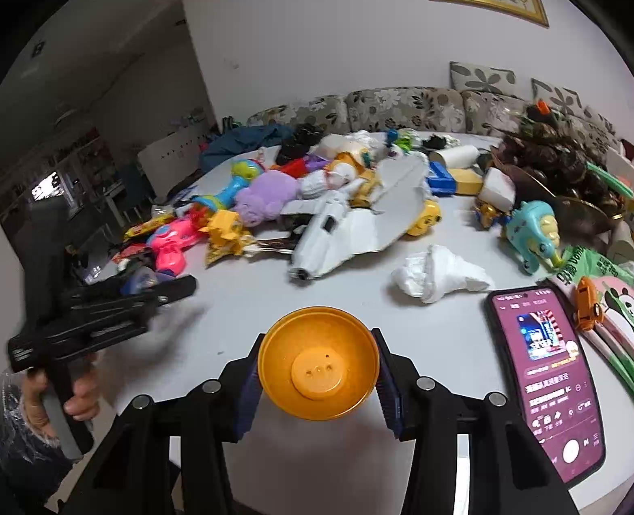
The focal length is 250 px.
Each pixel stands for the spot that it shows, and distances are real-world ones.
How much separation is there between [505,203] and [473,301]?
0.407ft

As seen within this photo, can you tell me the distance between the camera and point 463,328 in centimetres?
15.4

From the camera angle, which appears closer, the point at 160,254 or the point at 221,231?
the point at 221,231

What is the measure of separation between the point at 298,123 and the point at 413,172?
1620 mm

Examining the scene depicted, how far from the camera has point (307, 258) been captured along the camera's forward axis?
21.6 centimetres

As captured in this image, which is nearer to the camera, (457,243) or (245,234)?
(457,243)

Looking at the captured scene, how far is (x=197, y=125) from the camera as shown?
290.5 centimetres

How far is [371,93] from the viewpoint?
1342mm

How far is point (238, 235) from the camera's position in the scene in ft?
0.884

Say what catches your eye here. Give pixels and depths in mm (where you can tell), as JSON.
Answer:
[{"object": "lit phone", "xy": [549, 377]}, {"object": "small orange plastic bowl", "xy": [317, 369], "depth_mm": 92}, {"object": "crumpled white tissue", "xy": [435, 274], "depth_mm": 160}, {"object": "purple plush", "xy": [265, 197], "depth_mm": 298}, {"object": "white table", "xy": [236, 312], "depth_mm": 220}, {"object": "floral sofa", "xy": [407, 106], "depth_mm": 1297}]

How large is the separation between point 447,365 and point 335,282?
0.392 feet

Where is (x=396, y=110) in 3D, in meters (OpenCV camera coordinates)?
(0.495, -0.946, 1.339)

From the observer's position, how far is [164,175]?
259.8cm

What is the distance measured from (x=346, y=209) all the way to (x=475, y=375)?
0.198 metres

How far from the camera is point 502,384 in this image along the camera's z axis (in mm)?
112

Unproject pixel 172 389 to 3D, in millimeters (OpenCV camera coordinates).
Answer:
(-123, 109, 163)

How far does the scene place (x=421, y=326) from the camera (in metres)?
0.166

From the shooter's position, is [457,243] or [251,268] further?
[251,268]
